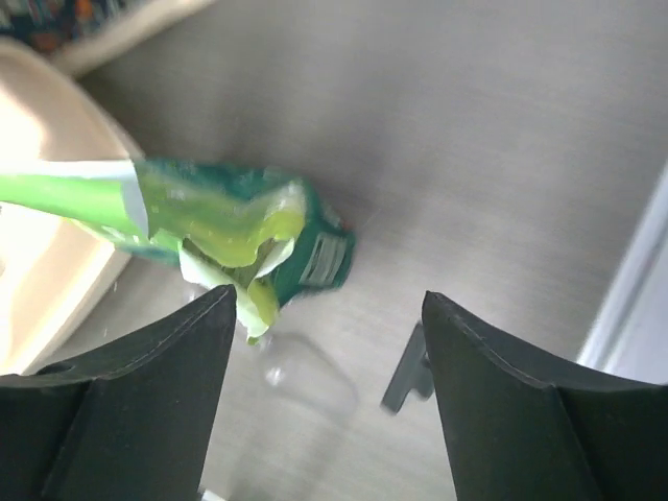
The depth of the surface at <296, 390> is 467 millimetres.
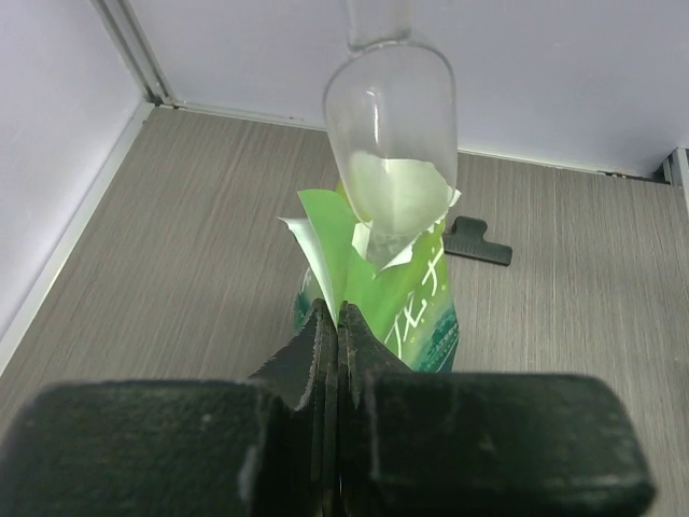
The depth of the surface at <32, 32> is 439 millimetres.
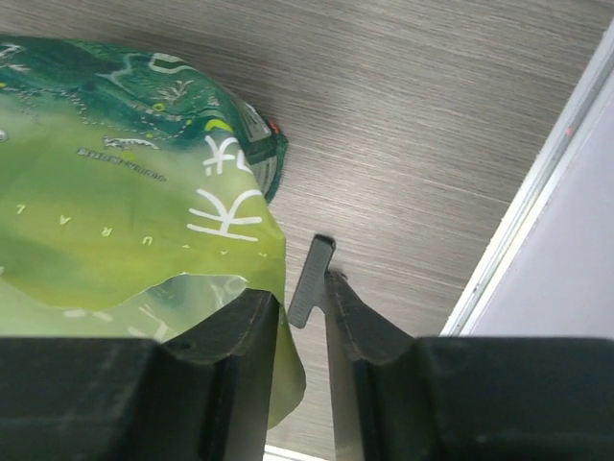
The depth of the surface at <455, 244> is 337 millimetres.
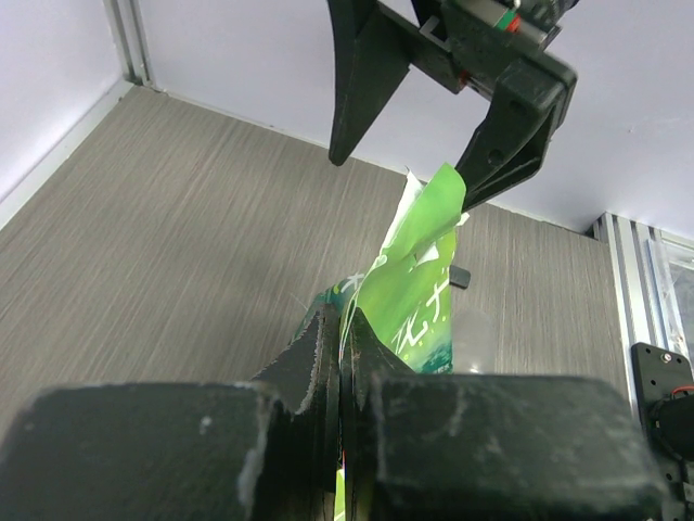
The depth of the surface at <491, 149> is 194 millimetres.
